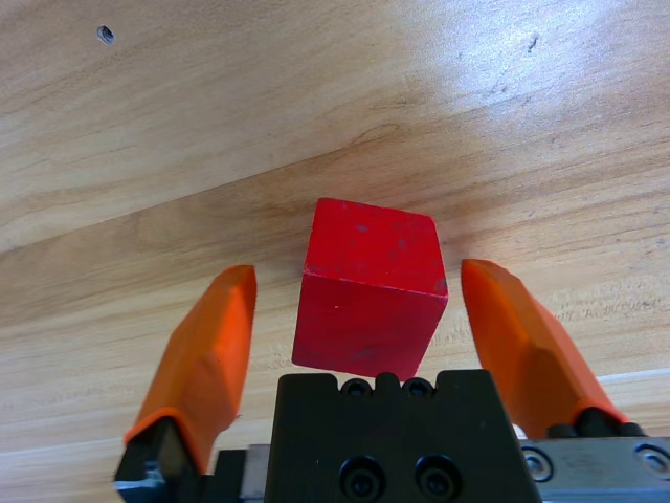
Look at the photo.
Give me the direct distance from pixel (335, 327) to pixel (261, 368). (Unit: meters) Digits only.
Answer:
0.096
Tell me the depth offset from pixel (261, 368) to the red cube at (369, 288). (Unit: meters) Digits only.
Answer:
-0.091
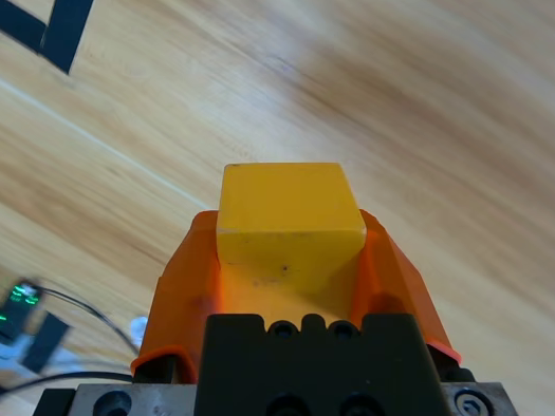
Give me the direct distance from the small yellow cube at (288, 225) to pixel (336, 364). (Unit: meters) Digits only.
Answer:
0.050
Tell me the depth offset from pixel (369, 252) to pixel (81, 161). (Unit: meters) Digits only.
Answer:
0.144
